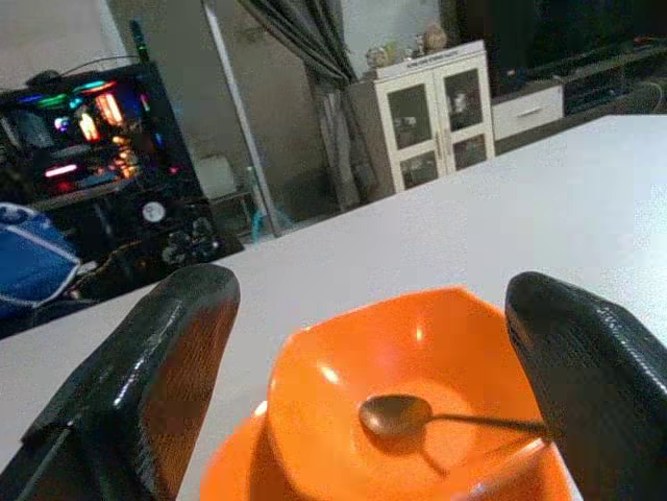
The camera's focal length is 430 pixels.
Input: how about the point at [244, 466], is it farther than 570 millimetres from the camera
Yes or no?
Output: no
Input: how about the point at [148, 389], is it farther than 90 millimetres from the camera
Yes or no?
Output: no
Input: how about the point at [56, 301], is it farther than 1000 millimetres from the camera
Yes or no?
Output: no
Input: how about the point at [298, 424], is it farther than 500 millimetres from the camera
Yes or no?
Output: no
Input: how about the point at [569, 392], is it farther than 100 millimetres from the camera
Yes or no?
Output: no
Input: how about the point at [214, 335], is it farther than 200 millimetres from the camera
Yes or no?
Output: no
Input: How far is the point at [89, 275] from where the picture was taken? Measure in mm.
Output: approximately 825 millimetres
